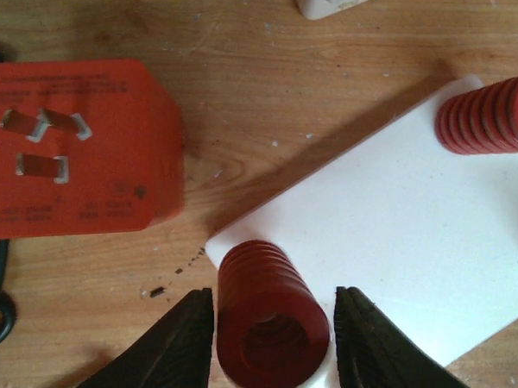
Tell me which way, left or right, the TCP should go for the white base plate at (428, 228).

right

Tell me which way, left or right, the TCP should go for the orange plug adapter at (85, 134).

left

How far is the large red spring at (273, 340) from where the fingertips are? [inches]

roughly 0.4 in

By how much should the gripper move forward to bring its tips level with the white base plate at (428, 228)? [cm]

roughly 7.1 cm

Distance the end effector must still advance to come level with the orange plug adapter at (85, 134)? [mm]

roughly 38 mm

